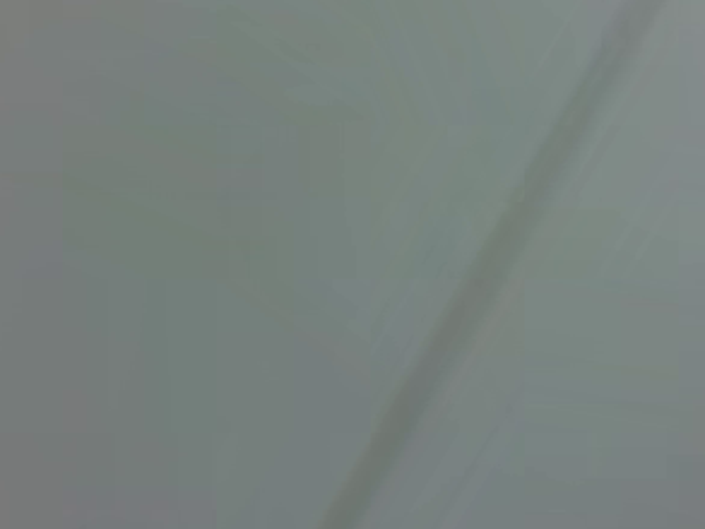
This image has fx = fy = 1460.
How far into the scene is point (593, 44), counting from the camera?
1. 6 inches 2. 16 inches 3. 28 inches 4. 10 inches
2. 16 inches
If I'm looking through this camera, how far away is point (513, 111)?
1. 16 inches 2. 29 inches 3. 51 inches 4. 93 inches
1. 16 inches
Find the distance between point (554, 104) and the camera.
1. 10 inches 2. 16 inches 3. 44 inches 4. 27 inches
2. 16 inches
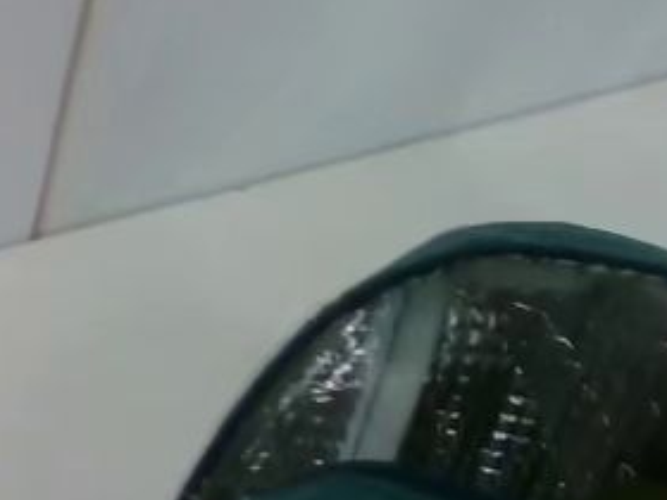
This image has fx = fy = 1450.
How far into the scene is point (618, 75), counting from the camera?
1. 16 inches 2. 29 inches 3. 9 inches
2. 29 inches
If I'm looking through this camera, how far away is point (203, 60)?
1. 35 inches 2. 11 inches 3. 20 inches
3. 20 inches
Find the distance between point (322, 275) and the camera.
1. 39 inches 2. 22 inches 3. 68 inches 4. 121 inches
2. 22 inches
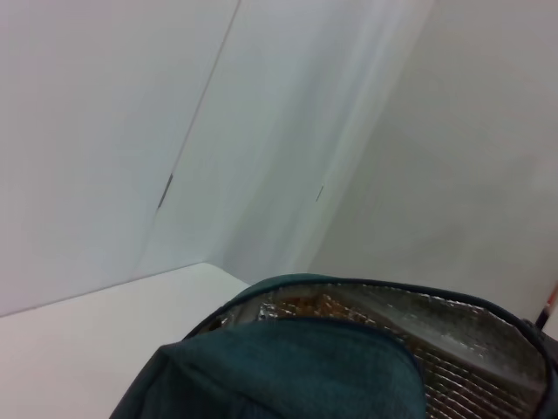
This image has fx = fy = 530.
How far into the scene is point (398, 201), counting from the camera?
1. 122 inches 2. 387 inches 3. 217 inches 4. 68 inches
4. 68 inches
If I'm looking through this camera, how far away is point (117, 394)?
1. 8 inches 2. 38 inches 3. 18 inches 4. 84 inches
3. 18 inches
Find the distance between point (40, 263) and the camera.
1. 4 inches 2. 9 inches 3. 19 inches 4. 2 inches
3. 19 inches
